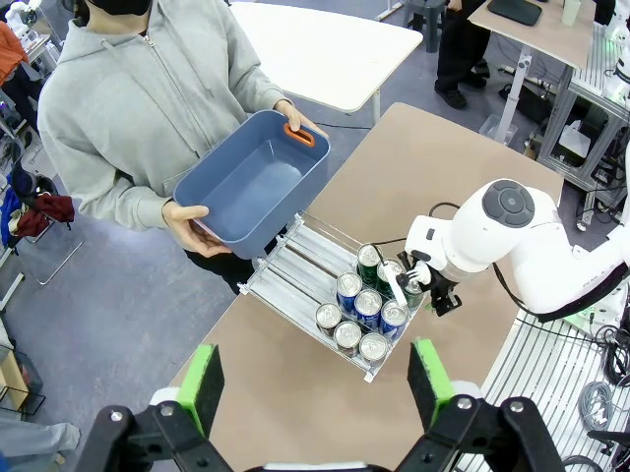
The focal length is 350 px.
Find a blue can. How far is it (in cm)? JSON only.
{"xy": [368, 302], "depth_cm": 65.1}
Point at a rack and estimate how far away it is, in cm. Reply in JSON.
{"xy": [293, 279], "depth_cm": 84.4}
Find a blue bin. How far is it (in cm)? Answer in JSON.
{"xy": [266, 172], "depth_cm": 76.4}
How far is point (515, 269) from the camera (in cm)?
44.7
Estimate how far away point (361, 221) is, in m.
0.896
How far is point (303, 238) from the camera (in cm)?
89.3
